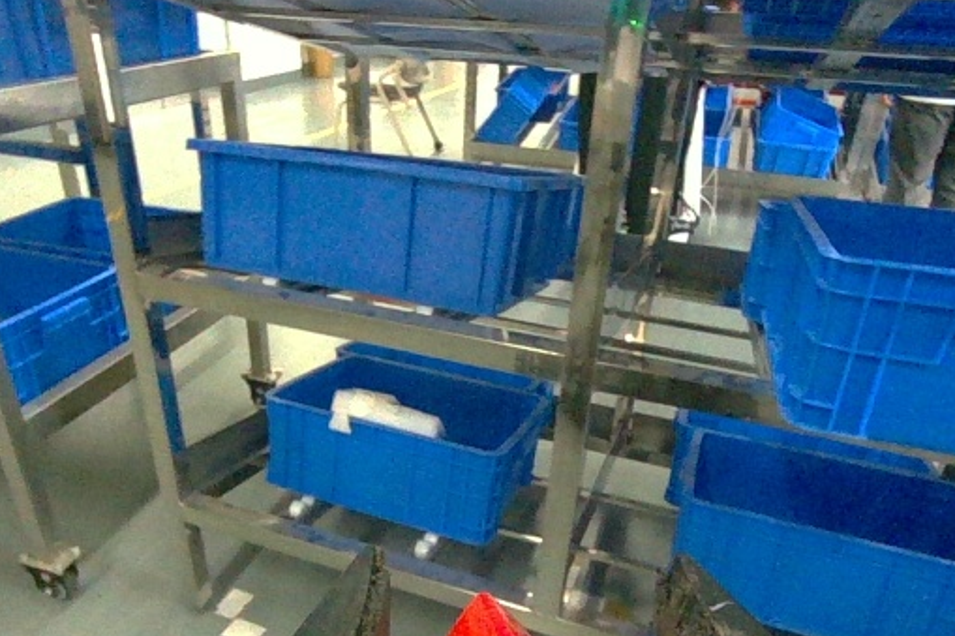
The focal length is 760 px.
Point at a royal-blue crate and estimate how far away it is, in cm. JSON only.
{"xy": [451, 488], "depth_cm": 118.5}
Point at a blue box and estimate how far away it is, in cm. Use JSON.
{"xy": [901, 319], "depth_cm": 62.3}
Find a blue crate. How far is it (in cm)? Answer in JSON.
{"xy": [445, 235], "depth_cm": 93.2}
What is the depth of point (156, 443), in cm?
121.7
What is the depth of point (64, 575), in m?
1.400
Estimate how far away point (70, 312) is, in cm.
135.6
